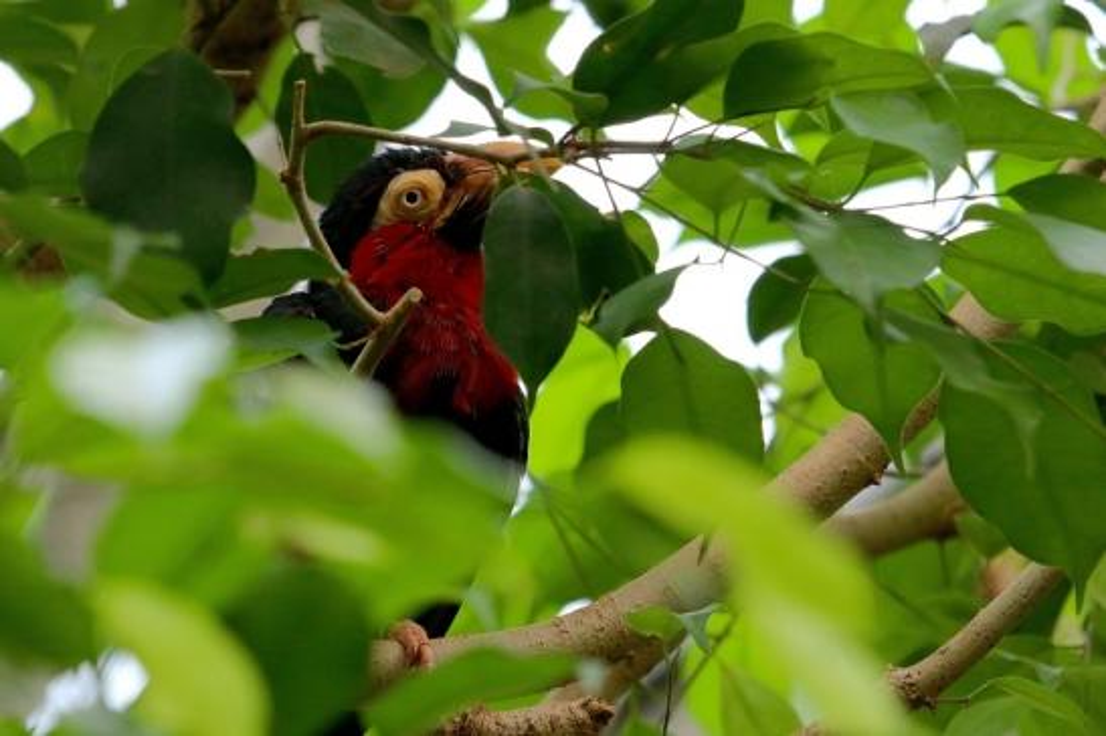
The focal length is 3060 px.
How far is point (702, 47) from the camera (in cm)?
72.2
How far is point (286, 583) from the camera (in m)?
0.544
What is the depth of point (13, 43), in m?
0.827
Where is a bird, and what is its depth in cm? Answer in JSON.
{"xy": [447, 320], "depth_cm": 98.0}
